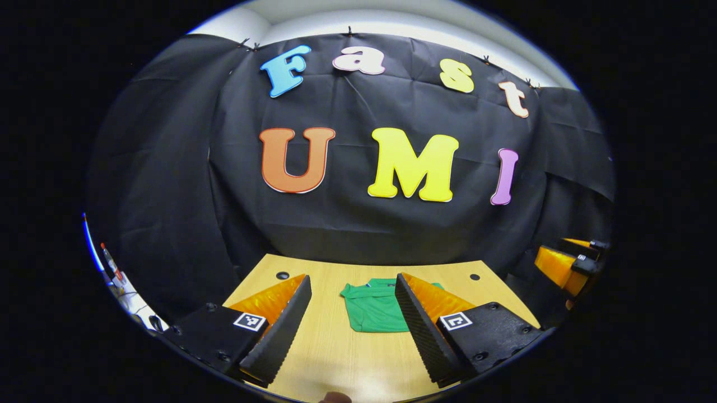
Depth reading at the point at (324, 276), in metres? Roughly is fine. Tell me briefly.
Roughly 0.64 m from the viewpoint.

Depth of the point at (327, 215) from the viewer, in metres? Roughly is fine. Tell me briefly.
0.69 m.

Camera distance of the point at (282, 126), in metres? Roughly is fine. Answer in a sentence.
That's 0.63 m.

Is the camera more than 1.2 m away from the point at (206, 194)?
no

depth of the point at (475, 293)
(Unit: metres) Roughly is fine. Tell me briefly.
Maybe 0.52 m.

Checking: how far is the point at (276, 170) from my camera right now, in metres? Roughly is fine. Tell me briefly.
About 0.66 m from the camera.

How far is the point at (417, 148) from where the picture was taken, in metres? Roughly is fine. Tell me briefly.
Close to 0.63 m.

